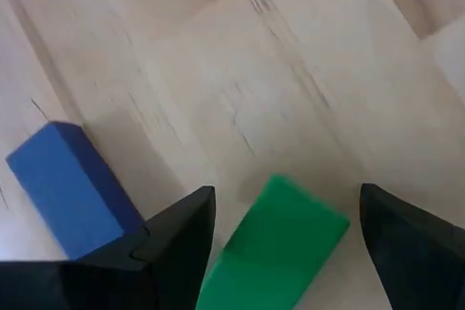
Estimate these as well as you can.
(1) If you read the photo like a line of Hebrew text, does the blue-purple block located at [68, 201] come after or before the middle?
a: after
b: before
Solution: a: after
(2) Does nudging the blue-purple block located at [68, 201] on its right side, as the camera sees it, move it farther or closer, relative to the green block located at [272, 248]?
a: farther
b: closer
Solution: a: farther
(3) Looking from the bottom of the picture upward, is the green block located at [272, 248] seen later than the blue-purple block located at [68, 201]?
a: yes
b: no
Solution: b: no
